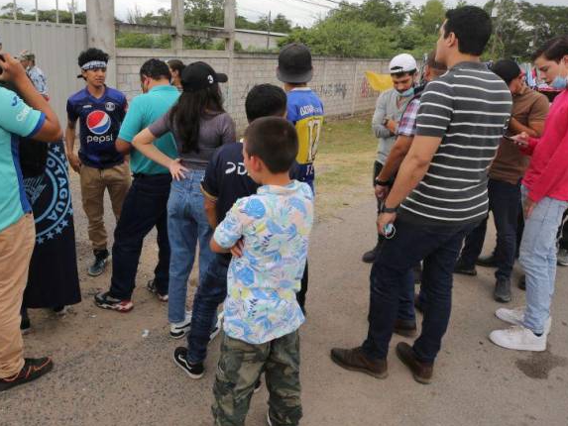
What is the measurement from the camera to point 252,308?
2059mm

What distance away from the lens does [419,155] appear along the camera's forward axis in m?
2.49

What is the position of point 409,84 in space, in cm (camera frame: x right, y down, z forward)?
(110, -115, 434)

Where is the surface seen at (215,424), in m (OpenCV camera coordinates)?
(-0.32, 0.96, 2.24)

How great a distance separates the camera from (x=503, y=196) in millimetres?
4115

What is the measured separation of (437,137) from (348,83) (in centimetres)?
1456

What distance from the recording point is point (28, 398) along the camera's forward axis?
2.58 metres

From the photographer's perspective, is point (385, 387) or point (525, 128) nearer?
point (385, 387)

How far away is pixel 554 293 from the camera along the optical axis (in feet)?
15.1

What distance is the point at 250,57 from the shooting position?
41.3 ft

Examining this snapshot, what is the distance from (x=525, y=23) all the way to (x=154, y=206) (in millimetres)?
70503

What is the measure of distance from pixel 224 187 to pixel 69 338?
1674mm

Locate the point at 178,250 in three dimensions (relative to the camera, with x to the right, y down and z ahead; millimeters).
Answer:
(-673, 231, 3007)

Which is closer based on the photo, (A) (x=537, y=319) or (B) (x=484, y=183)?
(B) (x=484, y=183)

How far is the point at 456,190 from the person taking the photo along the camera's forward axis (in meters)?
2.66

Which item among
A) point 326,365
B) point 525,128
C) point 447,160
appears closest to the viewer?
point 447,160

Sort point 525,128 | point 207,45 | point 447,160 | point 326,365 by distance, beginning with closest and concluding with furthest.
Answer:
point 447,160 < point 326,365 < point 525,128 < point 207,45

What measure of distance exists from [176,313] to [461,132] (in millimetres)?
2042

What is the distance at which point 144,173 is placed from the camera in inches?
127

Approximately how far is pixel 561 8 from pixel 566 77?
73.5 meters

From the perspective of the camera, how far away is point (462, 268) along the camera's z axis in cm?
469

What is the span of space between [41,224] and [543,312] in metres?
3.41
